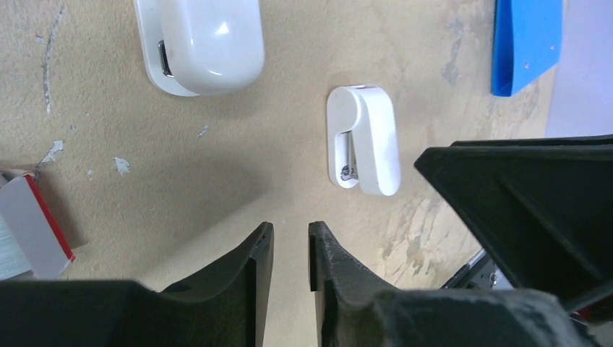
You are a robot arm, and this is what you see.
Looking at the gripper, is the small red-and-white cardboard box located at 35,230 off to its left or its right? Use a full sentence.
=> Compared with the jaws, the small red-and-white cardboard box located at 35,230 is off to the left.
